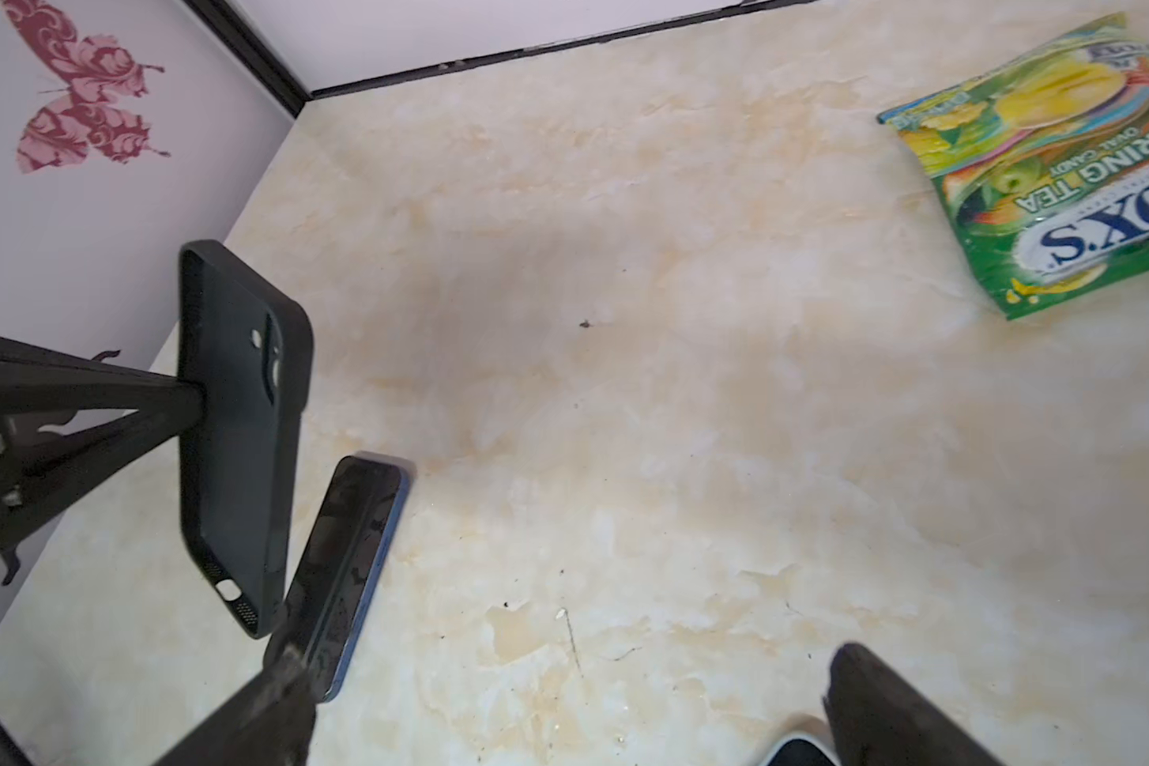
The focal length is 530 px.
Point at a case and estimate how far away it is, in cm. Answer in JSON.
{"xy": [236, 431], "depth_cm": 21.4}
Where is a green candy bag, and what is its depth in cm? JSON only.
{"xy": [1112, 168], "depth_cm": 26.1}
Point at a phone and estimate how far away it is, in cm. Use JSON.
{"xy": [343, 571], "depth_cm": 36.9}
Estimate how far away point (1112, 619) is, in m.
0.214
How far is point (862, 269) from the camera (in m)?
0.318
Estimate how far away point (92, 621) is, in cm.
46.5
